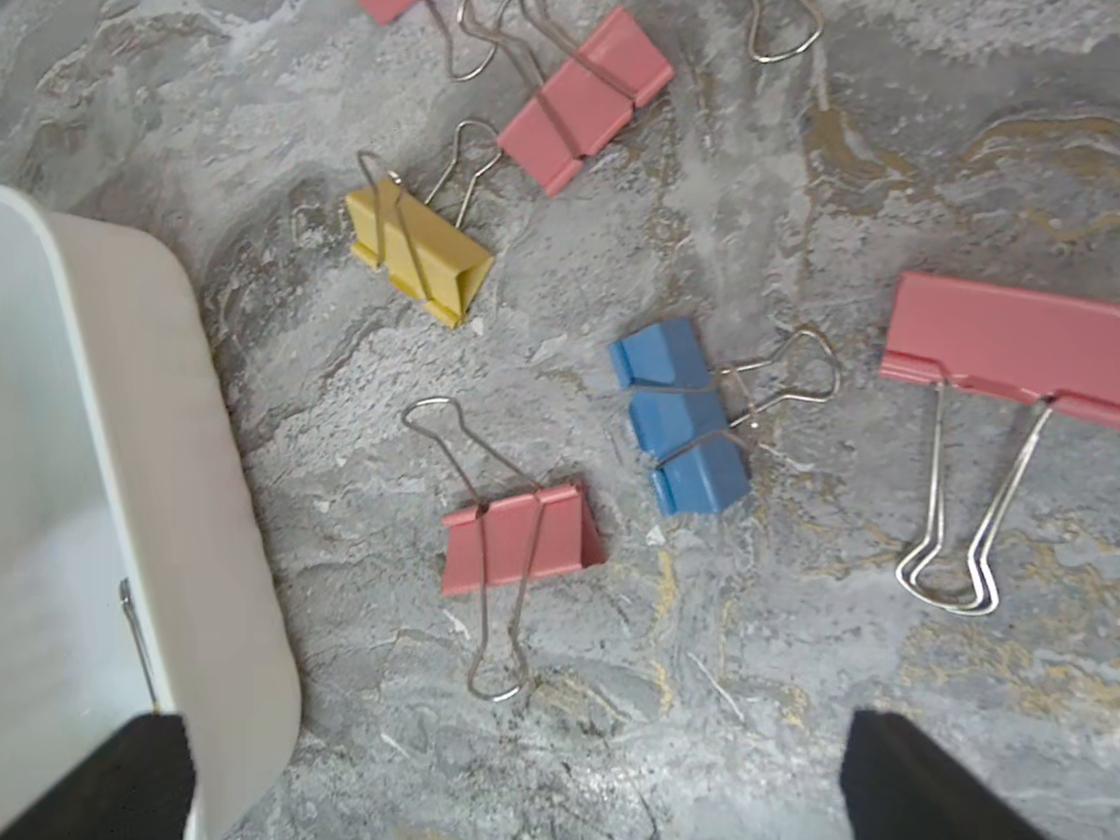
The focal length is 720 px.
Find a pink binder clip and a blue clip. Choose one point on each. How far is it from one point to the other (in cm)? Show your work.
Pink binder clip: at (1020, 345), depth ≈ 17.0 cm
Blue clip: at (661, 367), depth ≈ 20.3 cm
Offset in the image plane ≈ 7.9 cm
Depth offset = 20.3 - 17.0 = 3.3 cm
Total distance = √(offset in the image plane² + depth offset²) = √(7.9² + 3.3²) = 8.6 cm
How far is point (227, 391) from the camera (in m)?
0.300
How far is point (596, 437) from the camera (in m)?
0.232
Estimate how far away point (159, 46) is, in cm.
31.0
